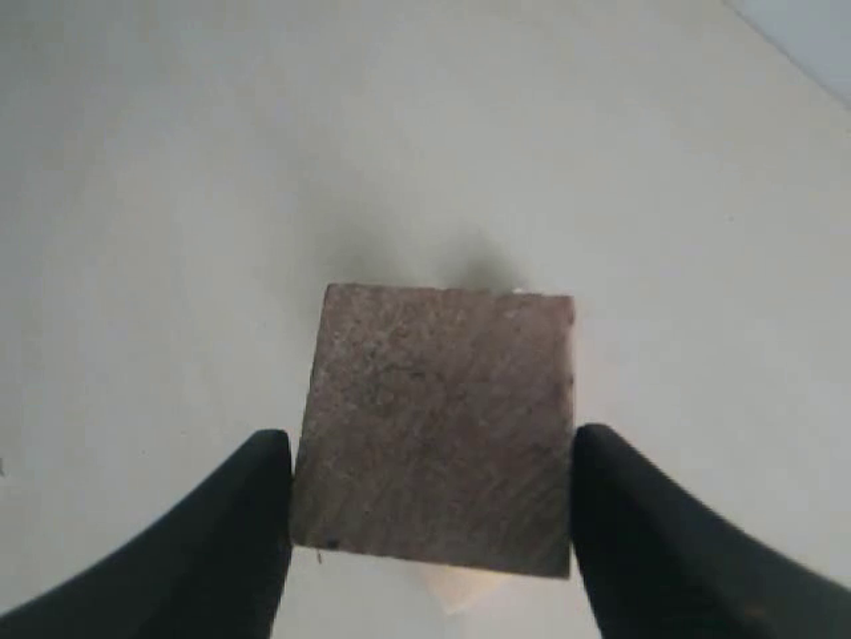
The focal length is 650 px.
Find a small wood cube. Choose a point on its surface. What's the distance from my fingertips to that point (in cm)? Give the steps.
Where the fingertips would meet: pixel (432, 479), depth ≈ 12.0 cm
Small wood cube: pixel (432, 459), depth ≈ 10.6 cm
Forward = object depth − fingertip depth = 10.6 − 12.0 = -1.4 cm
Right of the fingertips ≈ 0.0 cm
Down from the fingertips ≈ -0.7 cm
Total distance = √(forward² + right² + down²) = √((-1.4)² + 0.0² + (-0.7)²) = 1.6 cm
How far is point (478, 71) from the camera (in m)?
0.56
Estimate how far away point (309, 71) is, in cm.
59.6
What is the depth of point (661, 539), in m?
0.08
